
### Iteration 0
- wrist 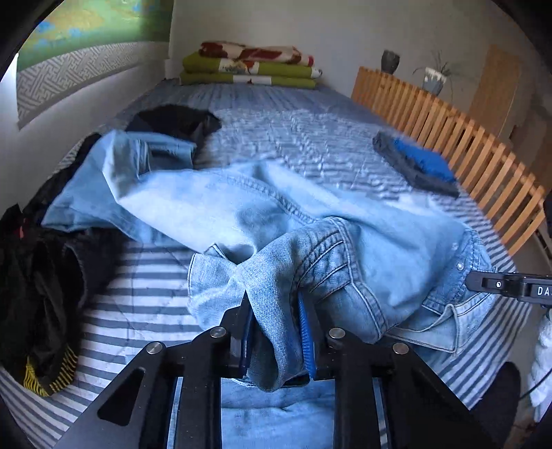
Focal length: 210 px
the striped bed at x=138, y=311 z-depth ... 8.1 inches.
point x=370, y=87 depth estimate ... 41.7 inches.

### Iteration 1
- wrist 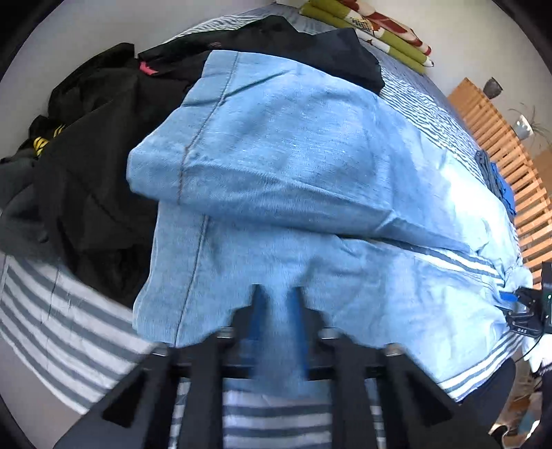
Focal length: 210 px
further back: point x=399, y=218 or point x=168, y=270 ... Point x=399, y=218.
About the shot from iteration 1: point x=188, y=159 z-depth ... 4.5 inches.
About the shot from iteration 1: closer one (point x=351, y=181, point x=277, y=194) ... Point x=277, y=194.

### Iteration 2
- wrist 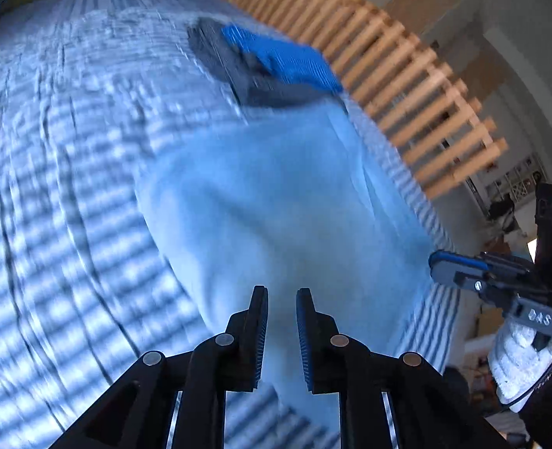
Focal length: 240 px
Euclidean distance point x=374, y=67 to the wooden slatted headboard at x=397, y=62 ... 2.7 inches.
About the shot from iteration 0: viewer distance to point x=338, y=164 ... 18.7 inches.
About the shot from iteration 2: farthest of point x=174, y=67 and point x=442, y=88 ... Point x=442, y=88.
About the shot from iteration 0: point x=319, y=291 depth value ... 5.0 inches.
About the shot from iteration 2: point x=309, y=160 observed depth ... 10.2 inches.
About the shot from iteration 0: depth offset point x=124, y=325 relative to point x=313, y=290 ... 2.5 inches.
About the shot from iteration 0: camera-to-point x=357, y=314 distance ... 4.9 inches.
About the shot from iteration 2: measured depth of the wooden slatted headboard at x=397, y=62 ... 16.7 inches.
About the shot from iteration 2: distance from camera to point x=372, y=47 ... 17.6 inches.
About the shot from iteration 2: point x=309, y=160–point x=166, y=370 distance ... 9.5 inches.
